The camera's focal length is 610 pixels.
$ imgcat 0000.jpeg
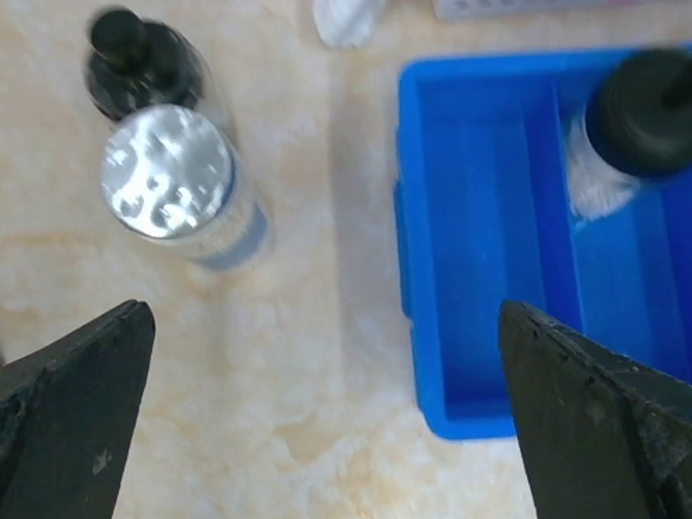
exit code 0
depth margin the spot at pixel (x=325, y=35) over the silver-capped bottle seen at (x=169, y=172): 0.146 metres
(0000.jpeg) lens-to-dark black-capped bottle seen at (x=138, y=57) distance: 0.280 metres
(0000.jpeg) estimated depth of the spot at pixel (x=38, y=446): 0.089 metres
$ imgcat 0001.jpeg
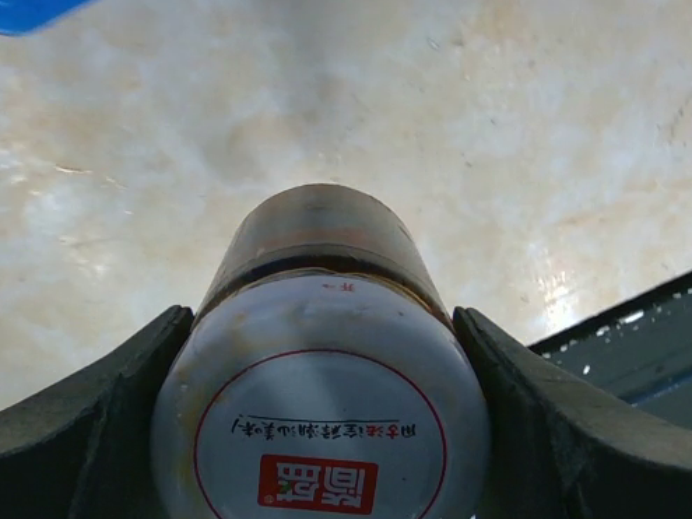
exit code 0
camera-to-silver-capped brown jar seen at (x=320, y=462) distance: 0.103 metres
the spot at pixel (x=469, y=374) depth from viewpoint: 0.105 metres
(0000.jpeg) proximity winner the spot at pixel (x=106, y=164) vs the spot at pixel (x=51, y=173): the spot at pixel (x=106, y=164)
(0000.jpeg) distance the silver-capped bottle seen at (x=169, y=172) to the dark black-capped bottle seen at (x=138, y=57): 0.073 metres
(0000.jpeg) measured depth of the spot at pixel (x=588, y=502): 0.103 metres
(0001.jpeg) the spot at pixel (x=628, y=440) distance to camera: 0.071 metres
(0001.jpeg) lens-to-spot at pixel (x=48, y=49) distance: 0.221 metres
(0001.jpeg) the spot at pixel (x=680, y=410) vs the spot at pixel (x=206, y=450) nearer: the spot at pixel (x=206, y=450)
